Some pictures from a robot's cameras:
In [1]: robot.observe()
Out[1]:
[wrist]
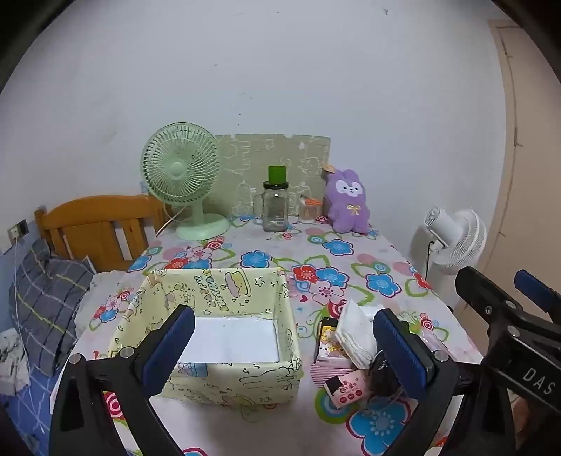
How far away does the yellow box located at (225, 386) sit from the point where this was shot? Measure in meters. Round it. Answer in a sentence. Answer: That's 0.17 m.
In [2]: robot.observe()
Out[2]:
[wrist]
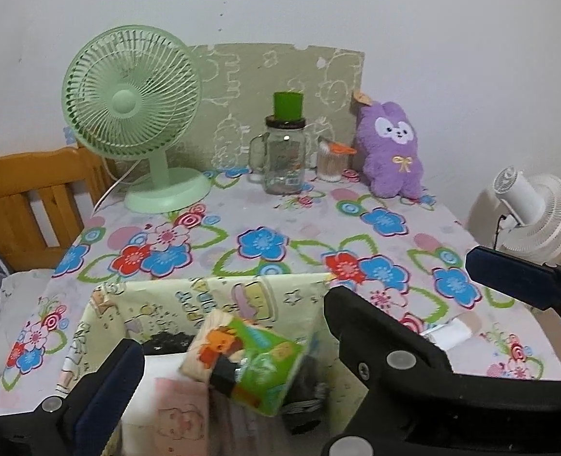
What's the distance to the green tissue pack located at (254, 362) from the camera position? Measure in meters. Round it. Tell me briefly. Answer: About 0.17 m.
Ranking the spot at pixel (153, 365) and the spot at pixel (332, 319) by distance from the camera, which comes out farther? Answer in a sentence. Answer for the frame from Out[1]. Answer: The spot at pixel (332, 319) is more distant.
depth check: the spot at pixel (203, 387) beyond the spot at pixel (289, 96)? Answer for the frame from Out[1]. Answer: No
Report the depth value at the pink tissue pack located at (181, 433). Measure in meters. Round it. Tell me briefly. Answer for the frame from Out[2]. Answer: Around 0.16 m.
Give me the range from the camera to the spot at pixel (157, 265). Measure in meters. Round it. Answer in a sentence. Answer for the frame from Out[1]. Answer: The camera is 0.45 m from the spot at pixel (157, 265).
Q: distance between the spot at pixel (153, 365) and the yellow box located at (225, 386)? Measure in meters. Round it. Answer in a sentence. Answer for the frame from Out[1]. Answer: My estimate is 0.13 m.
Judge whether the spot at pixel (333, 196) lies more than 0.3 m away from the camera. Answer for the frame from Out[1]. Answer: Yes
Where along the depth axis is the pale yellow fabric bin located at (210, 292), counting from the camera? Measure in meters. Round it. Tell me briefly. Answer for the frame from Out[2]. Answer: Around 0.22 m.
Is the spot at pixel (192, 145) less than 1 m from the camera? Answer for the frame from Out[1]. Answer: Yes
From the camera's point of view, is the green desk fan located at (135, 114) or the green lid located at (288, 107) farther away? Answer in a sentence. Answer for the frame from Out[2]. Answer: It would be the green lid.
